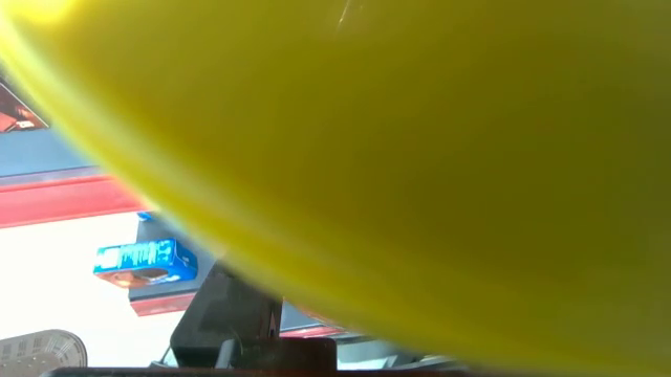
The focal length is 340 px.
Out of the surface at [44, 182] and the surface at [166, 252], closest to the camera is the surface at [44, 182].
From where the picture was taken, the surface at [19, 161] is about 266 mm away.
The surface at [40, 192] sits 266 mm from the camera.
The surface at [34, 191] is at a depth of 265 mm.
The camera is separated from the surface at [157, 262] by 522 mm.
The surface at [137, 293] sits 570 mm from the camera.
